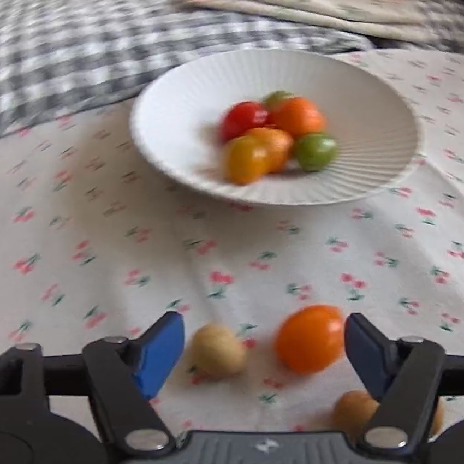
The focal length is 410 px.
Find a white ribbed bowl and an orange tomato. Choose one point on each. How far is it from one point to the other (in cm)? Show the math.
White ribbed bowl: pixel (178, 112), depth: about 30.9 cm
Orange tomato: pixel (309, 341), depth: about 18.9 cm
Offset across the image: about 17.0 cm
Depth offset = 30.9 - 18.9 = 12.0 cm
Straight-line distance = sqrt(offset across the image^2 + depth offset^2) = sqrt(17.0^2 + 12.0^2) = 20.8 cm
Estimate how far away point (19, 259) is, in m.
0.235
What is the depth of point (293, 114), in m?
0.291
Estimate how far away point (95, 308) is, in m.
0.216
